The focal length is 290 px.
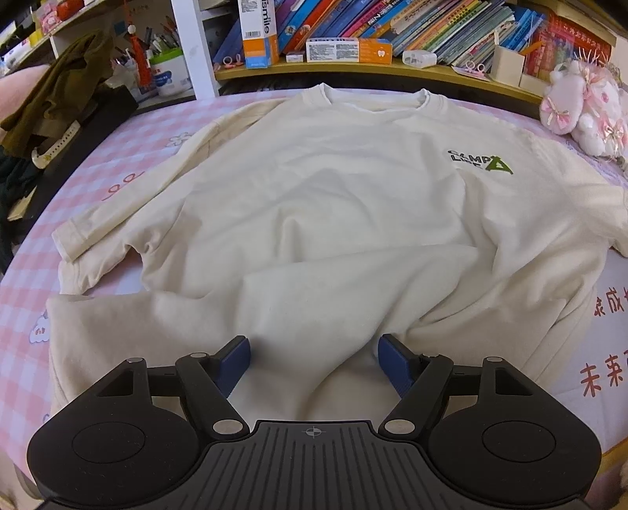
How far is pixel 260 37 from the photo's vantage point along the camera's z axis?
1.160 feet

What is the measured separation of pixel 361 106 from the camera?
0.35m

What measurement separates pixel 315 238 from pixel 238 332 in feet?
0.30

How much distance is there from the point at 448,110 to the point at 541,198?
0.20 m

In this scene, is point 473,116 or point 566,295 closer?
point 566,295

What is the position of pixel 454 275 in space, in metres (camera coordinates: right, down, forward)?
(0.095, 0.004, 0.185)

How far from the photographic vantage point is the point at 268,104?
1.199 ft

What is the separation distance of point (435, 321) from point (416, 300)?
1.8 centimetres

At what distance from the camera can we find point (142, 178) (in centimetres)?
26.6

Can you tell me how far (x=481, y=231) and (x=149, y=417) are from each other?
243 mm

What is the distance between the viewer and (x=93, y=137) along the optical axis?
1.233ft

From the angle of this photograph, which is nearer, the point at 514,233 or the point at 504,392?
the point at 504,392

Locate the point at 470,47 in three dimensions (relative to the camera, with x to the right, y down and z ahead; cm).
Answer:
(28.9, -41.5, 36.9)

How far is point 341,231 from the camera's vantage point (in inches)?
8.51

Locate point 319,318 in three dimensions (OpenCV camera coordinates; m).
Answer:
(0.003, 0.027, 0.165)

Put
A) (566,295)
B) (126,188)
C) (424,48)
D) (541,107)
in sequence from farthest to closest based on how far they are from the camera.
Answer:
(424,48), (541,107), (126,188), (566,295)

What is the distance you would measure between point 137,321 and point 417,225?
0.682 ft

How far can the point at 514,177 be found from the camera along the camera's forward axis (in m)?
0.25

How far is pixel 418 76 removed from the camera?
39.2 cm

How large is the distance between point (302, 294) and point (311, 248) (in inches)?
1.75

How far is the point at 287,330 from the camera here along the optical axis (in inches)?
6.34

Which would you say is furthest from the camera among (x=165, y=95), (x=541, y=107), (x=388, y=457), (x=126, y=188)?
(x=165, y=95)

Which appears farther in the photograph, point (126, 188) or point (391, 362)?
point (126, 188)
